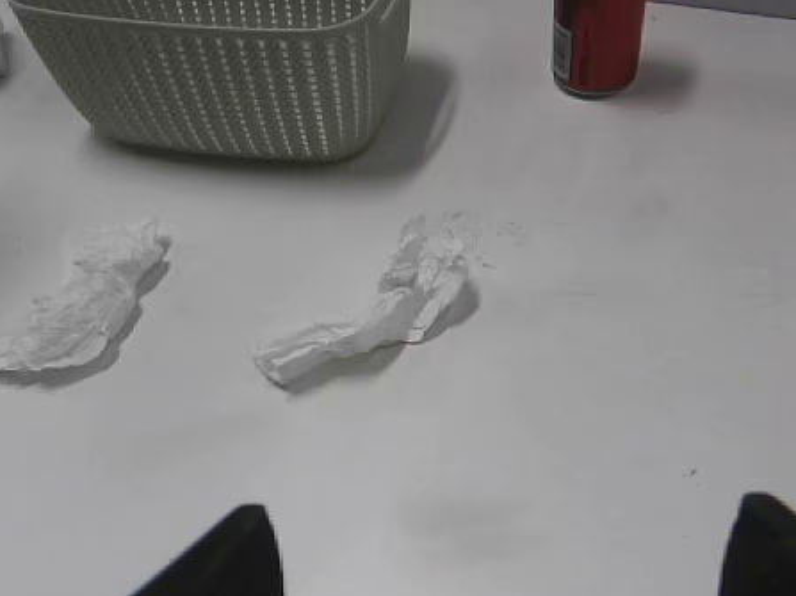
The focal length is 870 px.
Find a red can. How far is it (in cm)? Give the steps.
Pixel: (595, 25)
Edges: (555, 43), (640, 47)
Apparent size = sqrt((640 - 555)^2 + (47 - 43)^2) = 85 px
Actual size: about 5.4 cm
Depth = focal length * actual size / apparent size = 870 * 5.4 / 85 = 55.3 cm
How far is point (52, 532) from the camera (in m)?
0.365
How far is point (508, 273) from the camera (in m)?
0.463
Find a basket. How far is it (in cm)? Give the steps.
Pixel: (244, 75)
Edges: (54, 77), (398, 77)
Apparent size = 398 - 54 = 344 px
Actual size: about 18.9 cm
Depth = focal length * actual size / apparent size = 870 * 18.9 / 344 = 47.8 cm
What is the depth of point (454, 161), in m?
0.525
